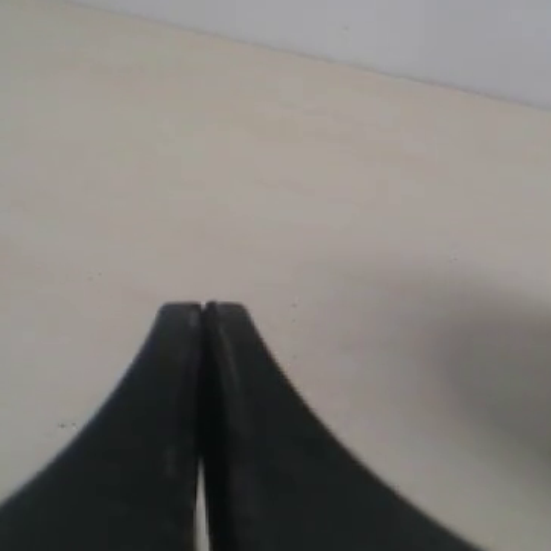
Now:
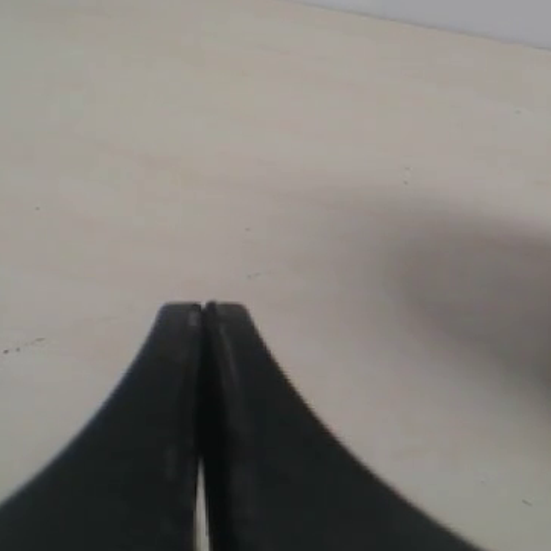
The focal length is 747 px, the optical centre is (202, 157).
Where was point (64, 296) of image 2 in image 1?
[115, 370]
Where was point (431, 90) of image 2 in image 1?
[480, 164]
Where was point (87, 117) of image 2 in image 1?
[141, 184]
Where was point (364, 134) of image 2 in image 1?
[412, 209]
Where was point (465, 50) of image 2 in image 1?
[515, 122]
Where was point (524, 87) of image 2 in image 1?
out of view
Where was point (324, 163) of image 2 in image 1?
[372, 239]
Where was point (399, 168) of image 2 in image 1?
[447, 247]
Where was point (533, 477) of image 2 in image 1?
out of view
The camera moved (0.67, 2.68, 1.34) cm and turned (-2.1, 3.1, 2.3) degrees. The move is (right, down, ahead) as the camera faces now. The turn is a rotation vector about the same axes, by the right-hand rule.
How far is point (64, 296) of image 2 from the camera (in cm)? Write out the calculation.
In image 1: (115, 370)
Lens distortion: small
Without the rotation = (115, 370) rotated by (2.1, -3.1, -2.3) degrees = (83, 346)
Disparity in y = 346 - 296 = 50 px
Pixels from centre = 346 - 157 = 189 px
Depth = (focal length × move down - pixels from centre × move ahead) / disparity = (747 × 2.68 - 189 × 1.34) / 50 = (2001.96 - 253.26) / 50 = 1748.7 / 50 = 35.0 cm
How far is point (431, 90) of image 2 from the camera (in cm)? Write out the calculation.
In image 1: (480, 164)
Lens distortion: small
Without the rotation = (480, 164) rotated by (2.1, -3.1, -2.3) degrees = (435, 127)
Disparity in y = 127 - 90 = 37 px
Pixels from centre = 127 - 157 = -30 px
Depth = (focal length × move down - pixels from centre × move ahead) / disparity = (747 × 2.68 - (-30) × 1.34) / 37 = (2001.96 - (-40.2)) / 37 = 2042.16 / 37 = 55.2 cm
